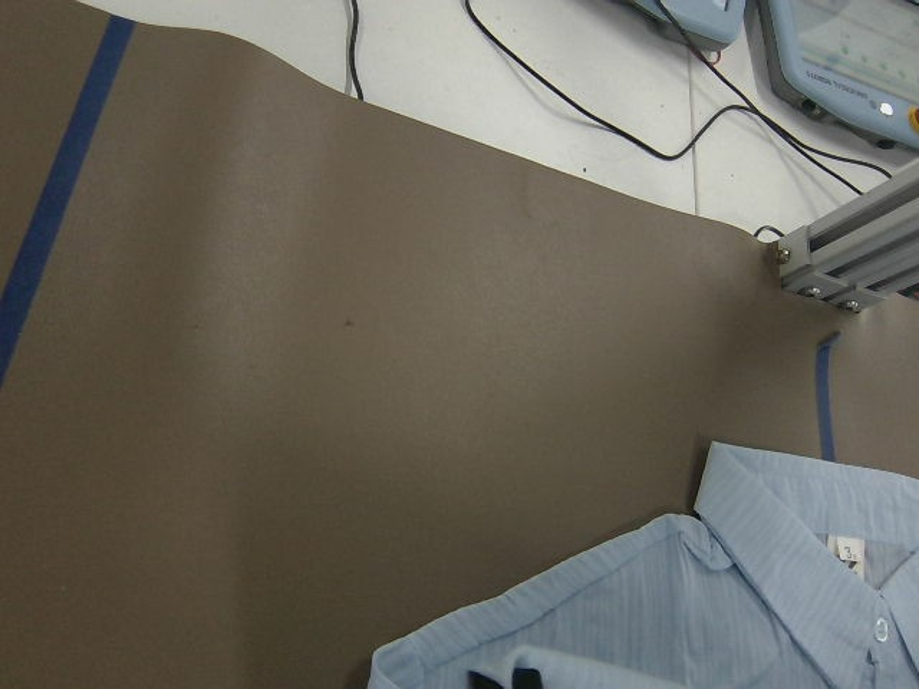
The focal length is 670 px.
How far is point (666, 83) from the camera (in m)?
0.59
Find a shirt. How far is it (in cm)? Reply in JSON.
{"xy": [735, 596], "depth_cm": 31.9}
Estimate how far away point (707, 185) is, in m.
0.57
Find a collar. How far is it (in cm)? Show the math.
Location: (767, 503)
Endpoints: (806, 458), (806, 653)
Size in pixels = 653 - 458 = 195 px
Physical size: about 9.9 cm
Depth = focal length * physical size / size in pixels = 670 * 9.9 / 195 = 34.0 cm
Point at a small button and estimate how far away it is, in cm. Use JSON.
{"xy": [882, 632], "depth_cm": 34.3}
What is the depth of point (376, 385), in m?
0.28
